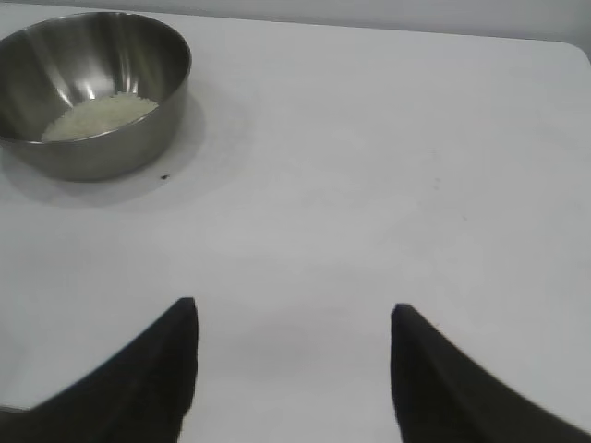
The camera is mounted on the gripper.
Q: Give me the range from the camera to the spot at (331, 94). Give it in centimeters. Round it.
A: 50 centimeters.
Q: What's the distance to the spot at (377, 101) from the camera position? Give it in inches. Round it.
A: 19 inches.
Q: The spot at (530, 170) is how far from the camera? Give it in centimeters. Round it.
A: 43 centimeters.
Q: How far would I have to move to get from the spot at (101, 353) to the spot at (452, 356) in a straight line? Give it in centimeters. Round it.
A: 28 centimeters.
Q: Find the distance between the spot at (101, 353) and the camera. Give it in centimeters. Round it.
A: 32 centimeters.
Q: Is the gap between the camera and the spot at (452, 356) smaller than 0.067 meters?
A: No.
